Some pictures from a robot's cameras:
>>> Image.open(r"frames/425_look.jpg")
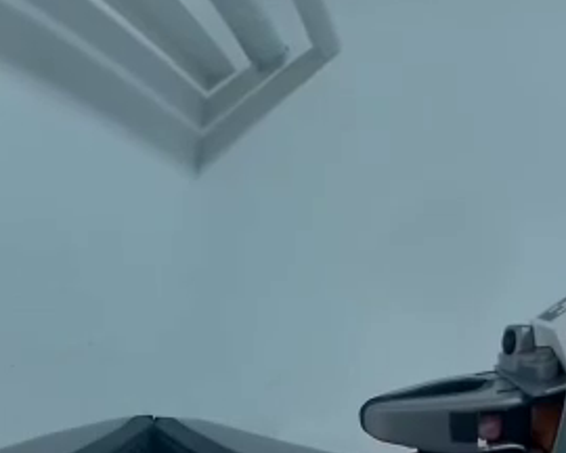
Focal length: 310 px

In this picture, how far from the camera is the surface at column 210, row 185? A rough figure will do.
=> ~118 cm
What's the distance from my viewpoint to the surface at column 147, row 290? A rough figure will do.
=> ~94 cm
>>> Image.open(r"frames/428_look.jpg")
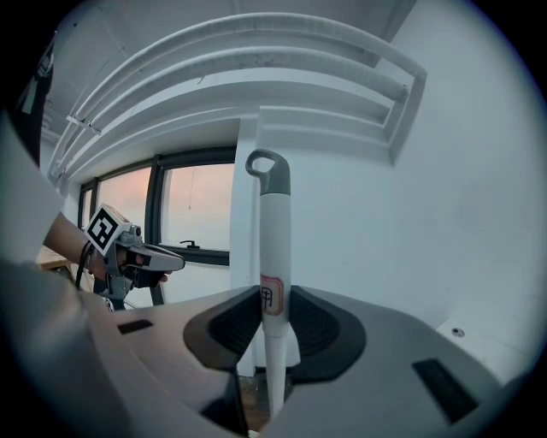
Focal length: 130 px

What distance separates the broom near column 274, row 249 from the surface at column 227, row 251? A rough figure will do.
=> ~96 cm
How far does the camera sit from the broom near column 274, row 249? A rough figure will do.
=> ~9 cm
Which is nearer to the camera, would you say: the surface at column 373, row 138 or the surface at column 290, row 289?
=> The surface at column 290, row 289
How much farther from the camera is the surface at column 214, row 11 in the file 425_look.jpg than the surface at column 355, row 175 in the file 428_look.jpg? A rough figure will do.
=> 30 cm
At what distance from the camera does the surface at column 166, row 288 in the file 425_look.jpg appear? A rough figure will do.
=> ~103 cm
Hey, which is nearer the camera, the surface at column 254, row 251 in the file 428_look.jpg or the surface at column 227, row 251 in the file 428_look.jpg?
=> The surface at column 254, row 251 in the file 428_look.jpg
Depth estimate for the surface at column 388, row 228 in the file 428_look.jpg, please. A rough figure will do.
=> ~67 cm
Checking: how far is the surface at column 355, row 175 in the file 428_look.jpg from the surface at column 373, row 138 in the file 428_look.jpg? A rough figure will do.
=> ~39 cm
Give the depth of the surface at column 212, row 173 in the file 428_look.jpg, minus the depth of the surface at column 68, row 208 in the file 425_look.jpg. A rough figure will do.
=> 31 cm
